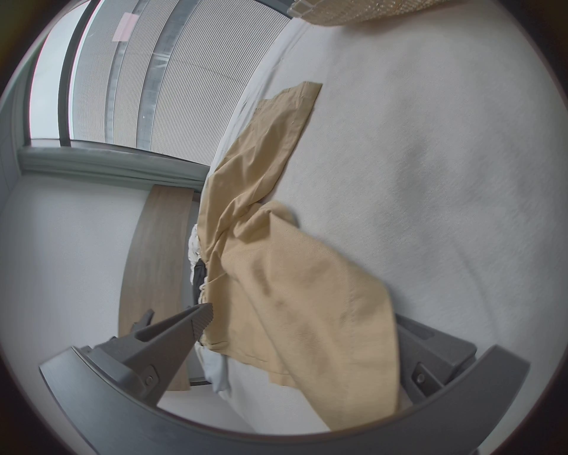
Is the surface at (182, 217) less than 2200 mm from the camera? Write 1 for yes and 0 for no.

1

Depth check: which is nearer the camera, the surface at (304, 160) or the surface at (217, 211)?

the surface at (304, 160)

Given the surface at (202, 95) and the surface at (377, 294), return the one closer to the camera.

the surface at (377, 294)

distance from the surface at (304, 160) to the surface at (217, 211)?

188 mm

